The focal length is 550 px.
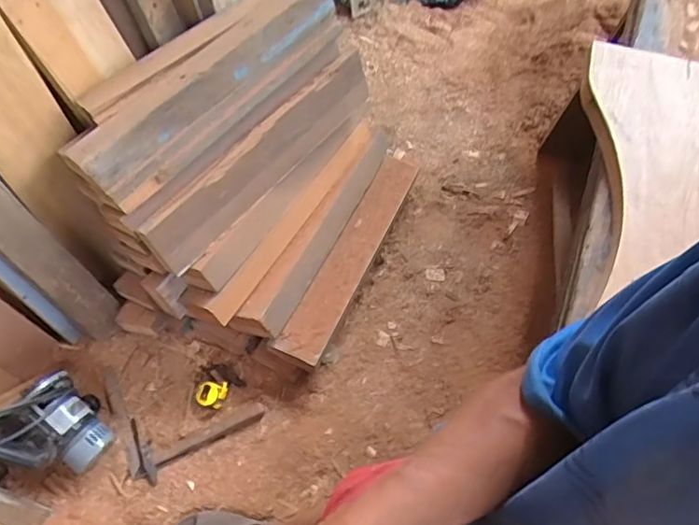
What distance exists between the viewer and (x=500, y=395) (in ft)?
1.330

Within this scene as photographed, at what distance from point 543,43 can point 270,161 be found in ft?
4.504

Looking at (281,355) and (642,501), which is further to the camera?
(281,355)

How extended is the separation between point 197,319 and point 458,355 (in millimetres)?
666

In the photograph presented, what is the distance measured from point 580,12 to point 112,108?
188.5cm

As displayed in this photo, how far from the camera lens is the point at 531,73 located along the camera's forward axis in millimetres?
1939

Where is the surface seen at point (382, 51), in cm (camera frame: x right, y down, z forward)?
(11.8, -76.1, 197.8)

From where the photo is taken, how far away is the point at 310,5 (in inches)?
45.62

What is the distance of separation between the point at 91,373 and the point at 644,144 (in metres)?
1.284

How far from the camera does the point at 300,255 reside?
52.19 inches

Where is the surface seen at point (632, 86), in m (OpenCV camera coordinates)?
(0.476, -0.296, 0.924)

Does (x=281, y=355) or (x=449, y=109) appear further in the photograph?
(x=449, y=109)

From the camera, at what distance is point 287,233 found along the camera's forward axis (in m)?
1.305

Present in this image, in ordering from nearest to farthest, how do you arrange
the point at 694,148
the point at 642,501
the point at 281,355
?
1. the point at 642,501
2. the point at 694,148
3. the point at 281,355

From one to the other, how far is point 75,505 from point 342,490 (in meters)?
0.720

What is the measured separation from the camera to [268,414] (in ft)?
4.171

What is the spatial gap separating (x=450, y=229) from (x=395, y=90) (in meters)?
0.585

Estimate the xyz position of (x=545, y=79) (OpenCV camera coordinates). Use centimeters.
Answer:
(68.1, -63.4, 190.5)

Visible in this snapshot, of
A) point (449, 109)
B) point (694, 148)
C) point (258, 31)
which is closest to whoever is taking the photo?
point (694, 148)

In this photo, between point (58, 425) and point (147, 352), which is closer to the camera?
point (58, 425)

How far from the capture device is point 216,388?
4.188 feet

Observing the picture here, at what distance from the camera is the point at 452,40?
2.041 meters

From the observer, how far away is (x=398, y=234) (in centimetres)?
159.3
